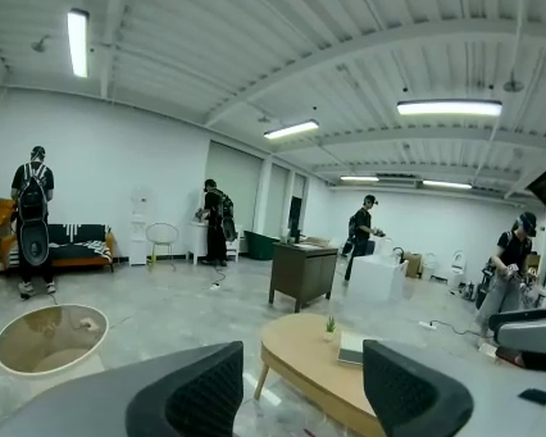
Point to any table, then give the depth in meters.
[318, 368], 0.62 metres
